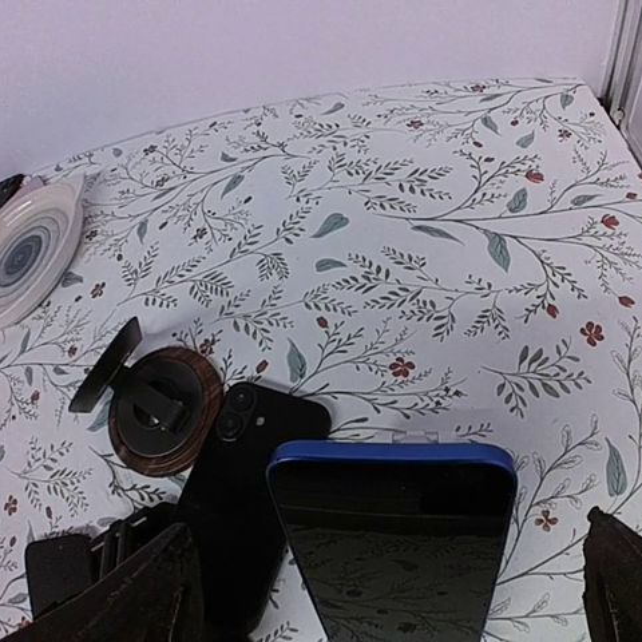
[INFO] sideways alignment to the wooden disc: Left by 0.140 m.
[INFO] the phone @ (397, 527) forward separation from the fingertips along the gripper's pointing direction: 0.026 m.
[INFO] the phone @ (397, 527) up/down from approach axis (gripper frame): Down by 0.023 m.
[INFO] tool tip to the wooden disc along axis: 0.130 m.
